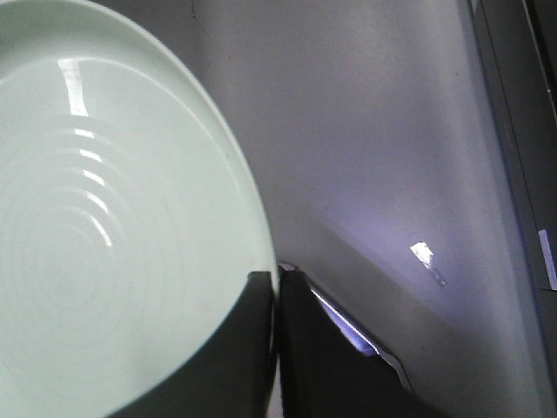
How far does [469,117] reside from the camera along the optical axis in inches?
42.70

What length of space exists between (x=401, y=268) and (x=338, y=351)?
1.033m

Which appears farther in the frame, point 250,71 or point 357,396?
point 250,71

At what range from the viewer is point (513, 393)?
3.337 ft

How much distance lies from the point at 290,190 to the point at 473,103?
0.509 meters

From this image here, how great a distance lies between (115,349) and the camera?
15.4 centimetres

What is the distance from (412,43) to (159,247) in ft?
3.701

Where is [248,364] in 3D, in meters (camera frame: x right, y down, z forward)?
(-0.005, 0.029, 0.072)

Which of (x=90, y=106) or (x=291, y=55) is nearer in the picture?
(x=90, y=106)

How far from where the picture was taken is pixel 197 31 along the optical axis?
3.842 feet

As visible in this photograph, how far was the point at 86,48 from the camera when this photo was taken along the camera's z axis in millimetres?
149

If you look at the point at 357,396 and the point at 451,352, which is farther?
the point at 451,352

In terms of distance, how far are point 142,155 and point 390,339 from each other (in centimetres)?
102.7

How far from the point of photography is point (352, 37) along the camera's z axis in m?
1.135

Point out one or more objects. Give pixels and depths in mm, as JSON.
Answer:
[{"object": "plate", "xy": [104, 225], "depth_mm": 155}]

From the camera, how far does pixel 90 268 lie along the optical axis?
0.519 feet

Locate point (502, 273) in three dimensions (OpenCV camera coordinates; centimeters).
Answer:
(54.2, 19.1, 103.9)

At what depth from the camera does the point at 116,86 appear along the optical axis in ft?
0.491
